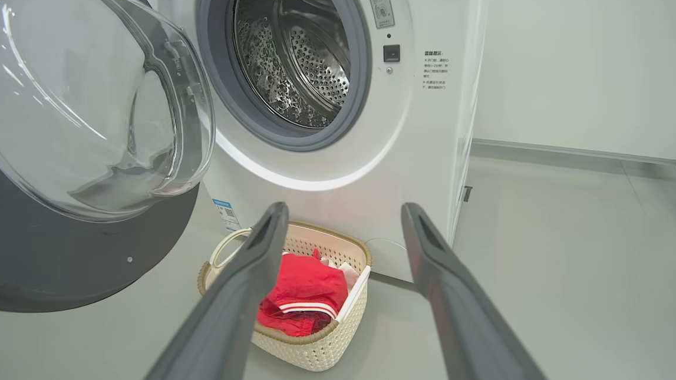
depth to the spot at (273, 244): 9 cm
the spot at (395, 62) observed depth: 41 cm
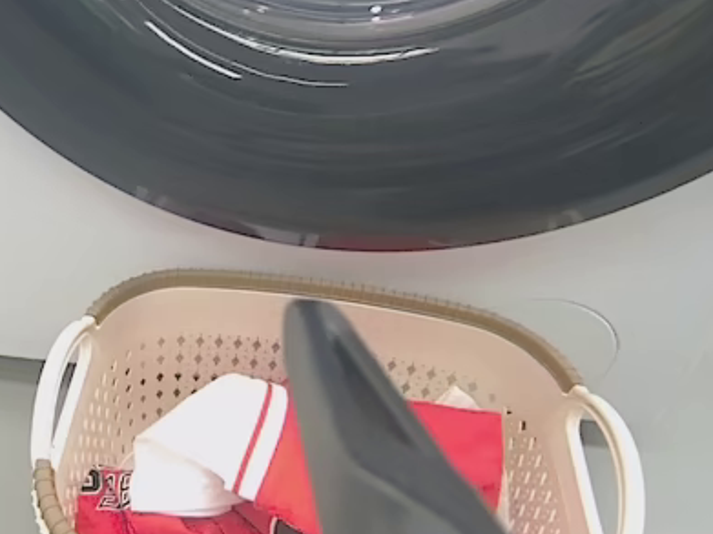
depth to the spot at (104, 250): 56 cm
the spot at (394, 61) observed depth: 47 cm
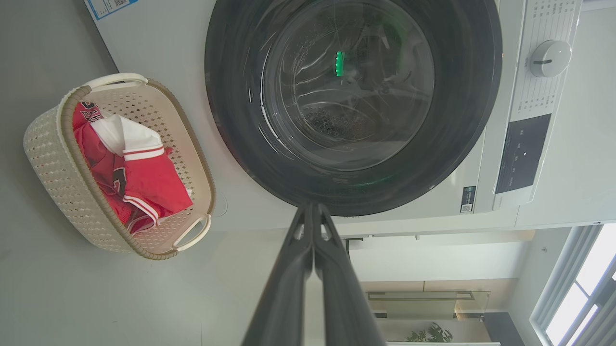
depth to the cream basket near (53, 158): 29 cm
the spot at (273, 36) observed depth: 40 cm
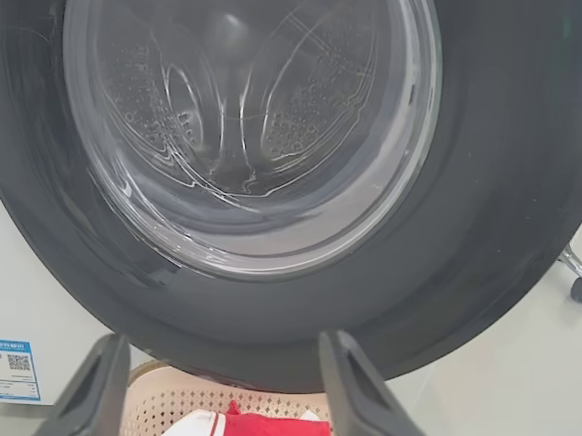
depth to the spot at (347, 3): 46 cm
the spot at (192, 23) observed depth: 48 cm
